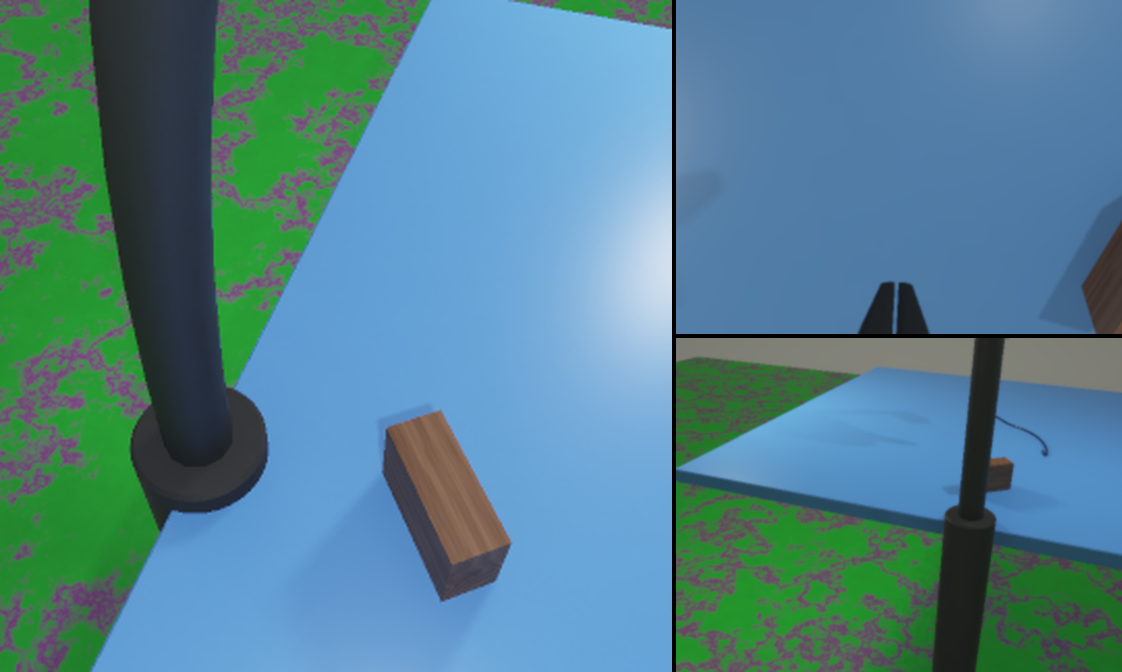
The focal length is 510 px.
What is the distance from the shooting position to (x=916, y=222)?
1.132 feet

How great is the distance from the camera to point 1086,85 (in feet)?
0.940

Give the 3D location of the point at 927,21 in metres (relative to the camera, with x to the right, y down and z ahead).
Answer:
(0.016, -0.080, 0.278)

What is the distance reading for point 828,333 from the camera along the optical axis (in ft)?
1.331

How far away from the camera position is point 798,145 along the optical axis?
0.325 metres

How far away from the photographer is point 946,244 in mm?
351

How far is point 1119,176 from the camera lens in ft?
1.025

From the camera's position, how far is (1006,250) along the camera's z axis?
1.143 feet

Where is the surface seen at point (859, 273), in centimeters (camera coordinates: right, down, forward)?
(-2.9, 7.7, 37.2)

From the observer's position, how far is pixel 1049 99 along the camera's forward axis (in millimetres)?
293

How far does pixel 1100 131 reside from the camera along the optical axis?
0.299 metres
